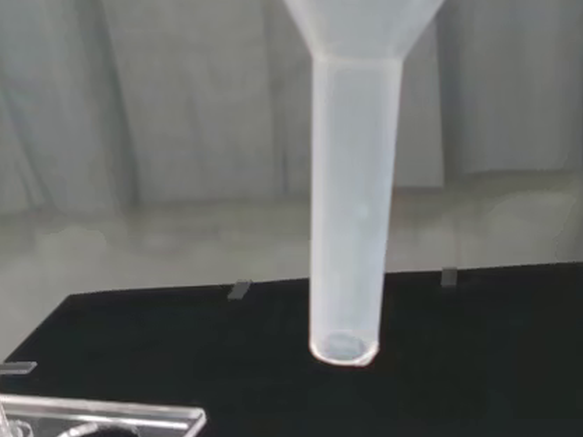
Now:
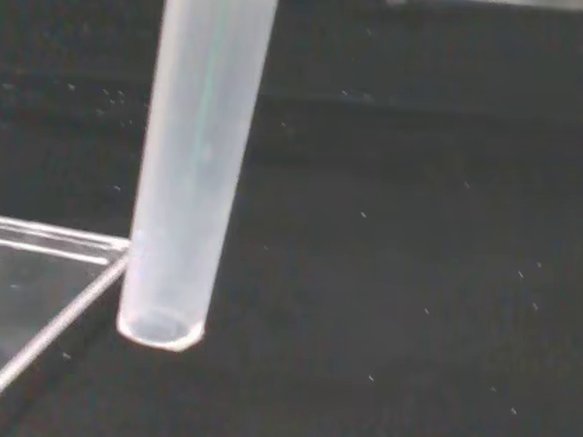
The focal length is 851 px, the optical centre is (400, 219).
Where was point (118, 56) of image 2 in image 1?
[245, 419]
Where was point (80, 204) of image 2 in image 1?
out of view
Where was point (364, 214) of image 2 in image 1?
out of view
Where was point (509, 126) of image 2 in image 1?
out of view
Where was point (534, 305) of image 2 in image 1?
out of view
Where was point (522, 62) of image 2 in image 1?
[542, 359]
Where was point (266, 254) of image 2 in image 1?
out of view
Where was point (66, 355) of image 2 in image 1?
out of view
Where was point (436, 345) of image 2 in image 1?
out of view
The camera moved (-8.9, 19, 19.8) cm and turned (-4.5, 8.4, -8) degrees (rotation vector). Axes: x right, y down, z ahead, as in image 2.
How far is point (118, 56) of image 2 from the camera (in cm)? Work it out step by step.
Same point in image 1: (245, 419)
Lens distortion: small
Without the rotation = (245, 419) rotated by (4.5, -8.4, 8) degrees = (92, 324)
Shift in y = 324 - 56 = 268 px
Pixels from centre = 324 - 219 = 105 px
Depth = (focal length * move down - pixels from centre * move ahead) / shift = (851 * 19 - 105 * 19.8) / 268 = (16169 - 2079) / 268 = 14090 / 268 = 52.6 cm
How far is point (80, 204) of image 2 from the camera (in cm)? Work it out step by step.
Same point in image 1: out of view, so can't triangulate
Estimated depth ≈ 35.0 cm
